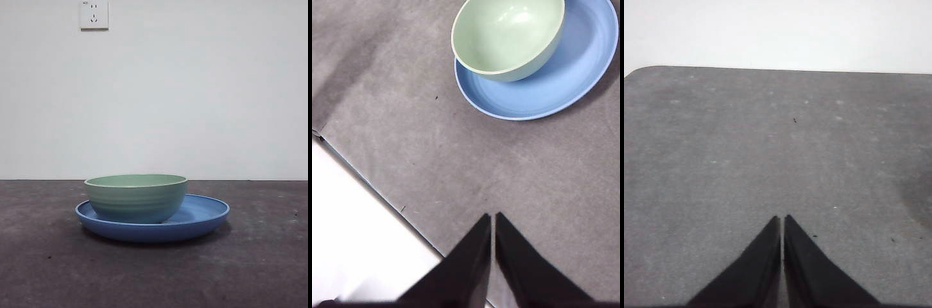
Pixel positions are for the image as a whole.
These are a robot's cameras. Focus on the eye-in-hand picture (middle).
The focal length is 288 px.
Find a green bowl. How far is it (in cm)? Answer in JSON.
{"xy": [505, 36], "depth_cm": 39.0}
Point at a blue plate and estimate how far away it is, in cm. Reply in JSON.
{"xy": [573, 71], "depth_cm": 34.3}
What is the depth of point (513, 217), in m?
0.318
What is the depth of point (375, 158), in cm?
41.5
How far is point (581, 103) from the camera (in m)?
0.330
